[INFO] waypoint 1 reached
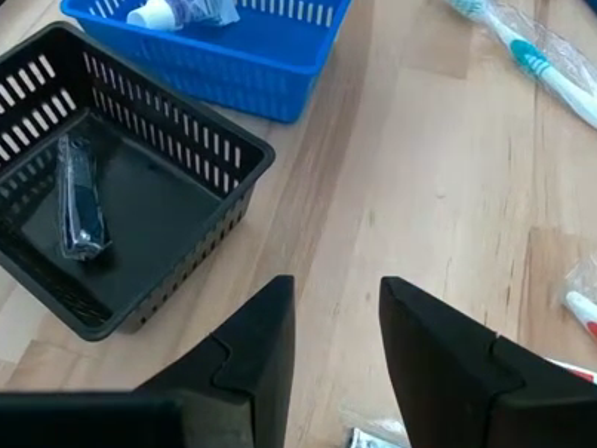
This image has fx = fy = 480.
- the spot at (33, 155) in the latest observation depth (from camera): 280 millimeters
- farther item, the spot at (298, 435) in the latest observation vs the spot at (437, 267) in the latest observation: the spot at (437, 267) in the latest observation
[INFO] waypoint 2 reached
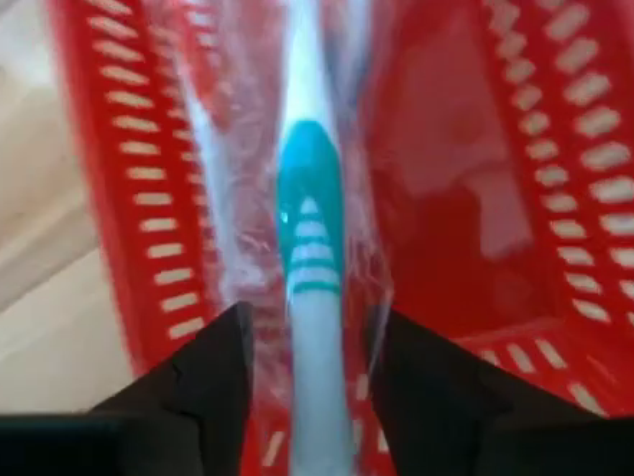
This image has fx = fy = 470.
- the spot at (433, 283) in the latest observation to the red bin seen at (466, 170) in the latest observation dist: 35 millimeters
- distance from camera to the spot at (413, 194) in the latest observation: 148 millimeters
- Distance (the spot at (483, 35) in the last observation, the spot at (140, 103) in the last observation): 102 millimeters
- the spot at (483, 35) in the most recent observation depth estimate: 143 millimeters
